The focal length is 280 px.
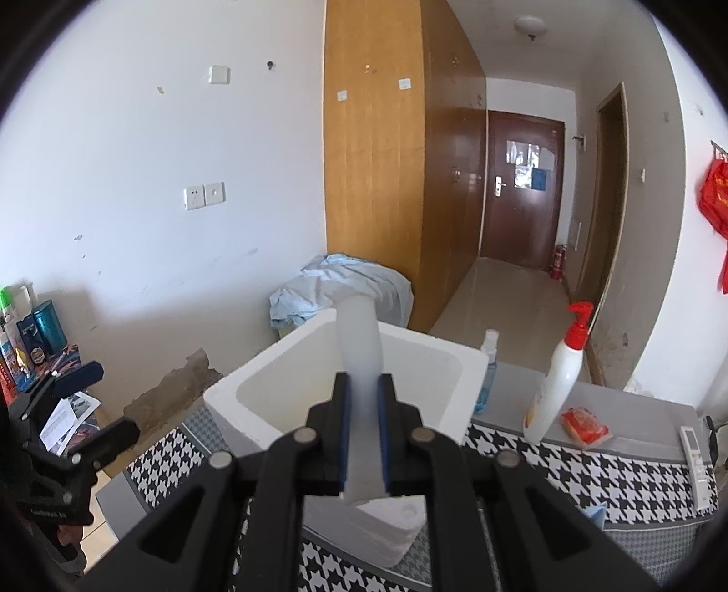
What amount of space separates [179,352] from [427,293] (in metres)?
1.363

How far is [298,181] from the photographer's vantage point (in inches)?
50.94

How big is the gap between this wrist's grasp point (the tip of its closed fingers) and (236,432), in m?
0.108

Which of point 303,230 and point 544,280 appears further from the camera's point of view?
point 544,280

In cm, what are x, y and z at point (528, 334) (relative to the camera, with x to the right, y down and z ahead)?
(124.7, 18.5, 186.5)

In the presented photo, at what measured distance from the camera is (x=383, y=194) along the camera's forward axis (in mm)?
1327

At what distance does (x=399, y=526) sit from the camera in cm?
10.6

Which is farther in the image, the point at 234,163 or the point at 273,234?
the point at 273,234

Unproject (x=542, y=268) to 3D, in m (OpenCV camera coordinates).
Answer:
(2.369, -0.550, 3.141)

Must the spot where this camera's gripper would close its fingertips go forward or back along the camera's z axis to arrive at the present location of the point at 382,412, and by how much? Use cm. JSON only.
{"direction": "back", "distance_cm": 3.6}

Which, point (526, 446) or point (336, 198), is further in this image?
point (336, 198)

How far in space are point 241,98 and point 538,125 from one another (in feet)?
11.140

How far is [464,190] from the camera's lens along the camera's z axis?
80.65 inches

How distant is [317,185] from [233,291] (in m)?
0.745

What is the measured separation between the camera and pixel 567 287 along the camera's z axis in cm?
251.1

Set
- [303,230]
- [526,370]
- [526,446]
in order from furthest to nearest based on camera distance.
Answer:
[303,230], [526,370], [526,446]

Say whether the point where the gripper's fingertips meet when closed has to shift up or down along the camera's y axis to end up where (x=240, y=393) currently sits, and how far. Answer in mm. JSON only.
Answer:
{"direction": "down", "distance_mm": 29}

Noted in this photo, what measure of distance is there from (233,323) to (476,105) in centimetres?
285.3

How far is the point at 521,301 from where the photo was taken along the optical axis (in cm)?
235.1

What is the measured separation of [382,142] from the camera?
1.200 meters

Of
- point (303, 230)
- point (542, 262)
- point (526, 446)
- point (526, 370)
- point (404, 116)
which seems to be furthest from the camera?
point (542, 262)

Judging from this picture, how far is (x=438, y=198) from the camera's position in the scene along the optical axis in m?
1.450

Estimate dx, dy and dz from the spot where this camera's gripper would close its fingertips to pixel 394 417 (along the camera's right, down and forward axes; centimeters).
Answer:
(0.9, 0.0, -4.0)

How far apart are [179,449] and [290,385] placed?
0.228 m

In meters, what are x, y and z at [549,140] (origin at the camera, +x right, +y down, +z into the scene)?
(2.294, -2.101, 2.397)

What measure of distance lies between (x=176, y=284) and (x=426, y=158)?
1219mm

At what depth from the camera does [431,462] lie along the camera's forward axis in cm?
6.7
